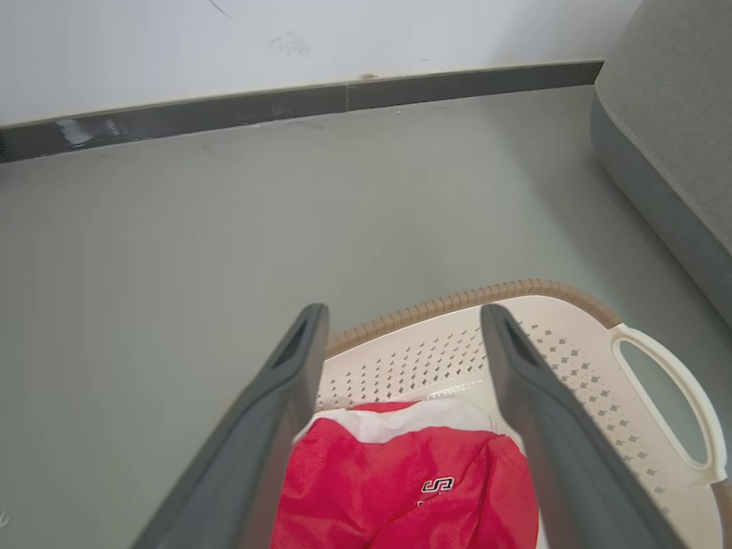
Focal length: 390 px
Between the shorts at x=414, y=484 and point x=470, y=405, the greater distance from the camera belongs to point x=470, y=405.
